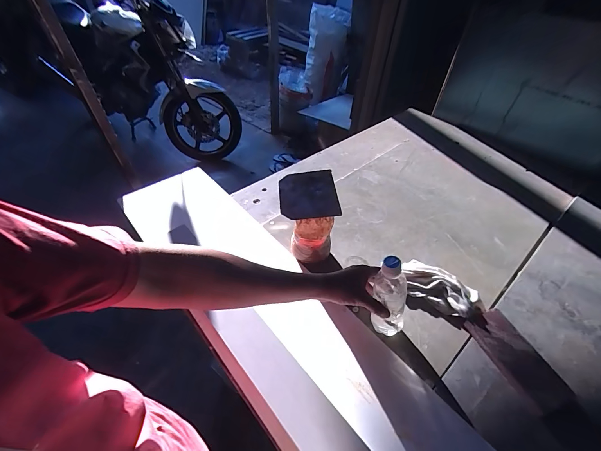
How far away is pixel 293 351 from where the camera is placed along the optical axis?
0.546 m

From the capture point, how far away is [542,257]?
72.4 cm

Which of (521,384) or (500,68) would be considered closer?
(521,384)

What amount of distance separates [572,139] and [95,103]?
5.149 feet

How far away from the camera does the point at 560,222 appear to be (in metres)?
0.807

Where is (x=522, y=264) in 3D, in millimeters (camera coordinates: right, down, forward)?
(539, 93, 710)

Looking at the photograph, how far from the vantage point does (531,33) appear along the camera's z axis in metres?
0.934

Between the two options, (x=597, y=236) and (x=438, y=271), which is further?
(x=597, y=236)

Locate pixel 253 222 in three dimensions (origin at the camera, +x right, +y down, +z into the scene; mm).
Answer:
(-125, -9, 783)

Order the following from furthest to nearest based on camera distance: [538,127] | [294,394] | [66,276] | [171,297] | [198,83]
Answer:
[198,83] → [538,127] → [294,394] → [171,297] → [66,276]

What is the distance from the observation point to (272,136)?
8.513 feet

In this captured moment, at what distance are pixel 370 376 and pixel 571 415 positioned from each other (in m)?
0.329

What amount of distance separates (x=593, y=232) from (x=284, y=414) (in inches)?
35.82

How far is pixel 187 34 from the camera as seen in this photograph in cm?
178.3

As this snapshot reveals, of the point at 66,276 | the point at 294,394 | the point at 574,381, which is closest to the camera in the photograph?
the point at 66,276

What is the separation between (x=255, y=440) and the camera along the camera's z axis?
99.7 centimetres

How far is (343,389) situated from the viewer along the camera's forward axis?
0.506 meters

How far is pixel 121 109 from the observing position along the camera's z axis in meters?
2.261

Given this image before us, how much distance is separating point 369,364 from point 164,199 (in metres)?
0.693

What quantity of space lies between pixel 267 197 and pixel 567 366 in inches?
30.35

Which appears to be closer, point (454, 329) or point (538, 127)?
point (454, 329)

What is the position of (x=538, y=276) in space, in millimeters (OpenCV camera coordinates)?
(556, 120, 685)
